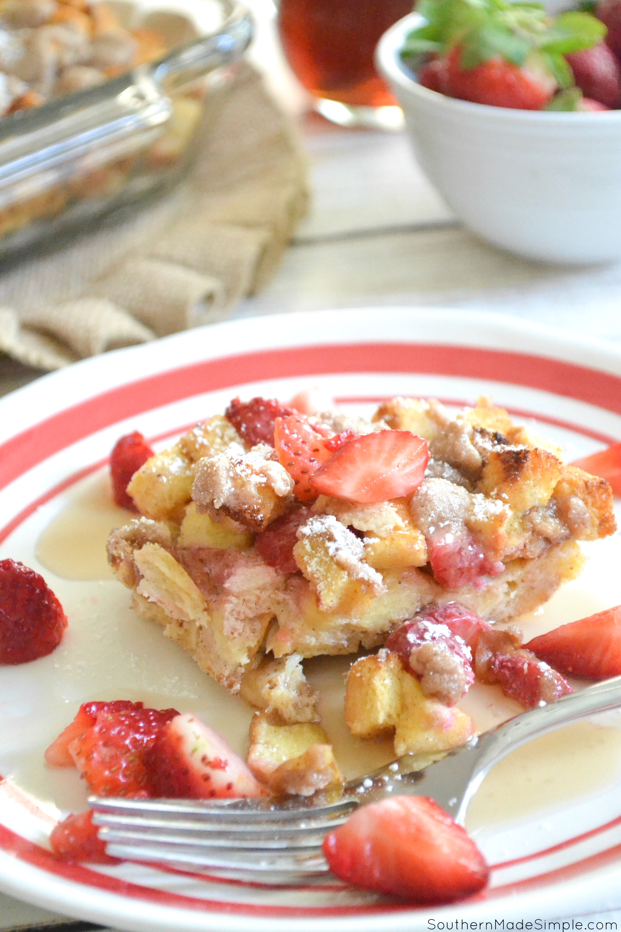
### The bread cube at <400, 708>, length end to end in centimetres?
2.7

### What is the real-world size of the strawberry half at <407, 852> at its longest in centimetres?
3.0

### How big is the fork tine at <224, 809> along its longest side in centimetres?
5.0

